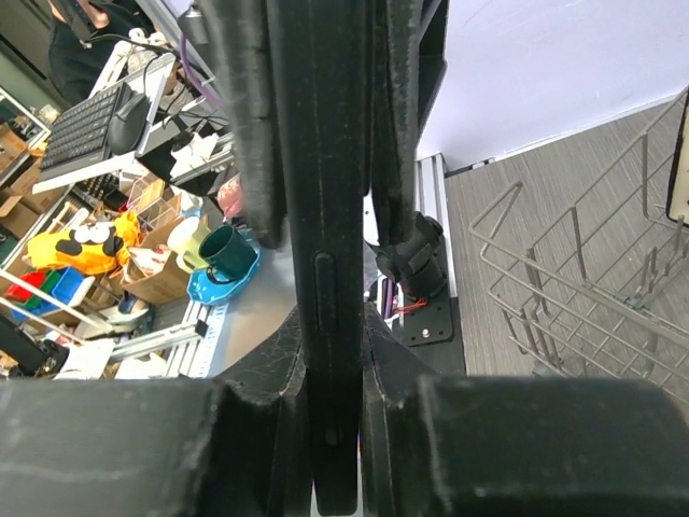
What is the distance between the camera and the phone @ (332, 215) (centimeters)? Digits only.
6.8
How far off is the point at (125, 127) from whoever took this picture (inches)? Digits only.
23.8
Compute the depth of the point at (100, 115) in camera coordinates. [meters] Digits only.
0.678
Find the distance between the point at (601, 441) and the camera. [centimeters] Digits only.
3.1
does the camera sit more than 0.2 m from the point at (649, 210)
yes
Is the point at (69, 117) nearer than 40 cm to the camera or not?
no
